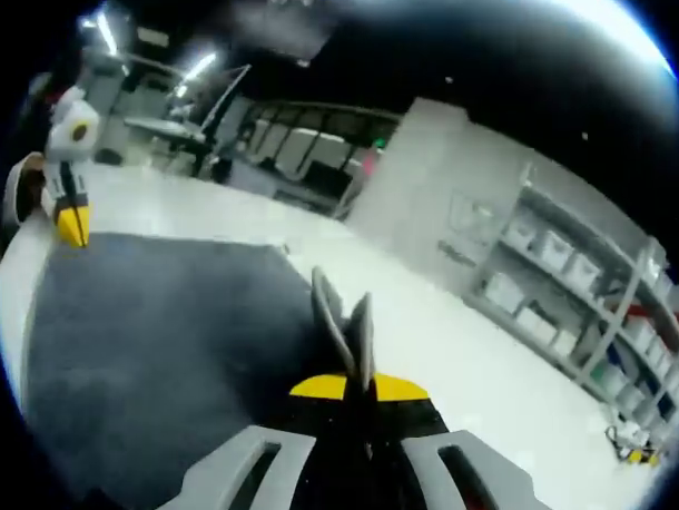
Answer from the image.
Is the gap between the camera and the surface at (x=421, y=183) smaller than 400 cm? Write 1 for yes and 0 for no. 1
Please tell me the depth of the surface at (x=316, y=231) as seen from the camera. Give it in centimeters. 75.0 cm
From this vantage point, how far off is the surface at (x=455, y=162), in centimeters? 228.3 cm
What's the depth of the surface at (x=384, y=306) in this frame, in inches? 16.7 in
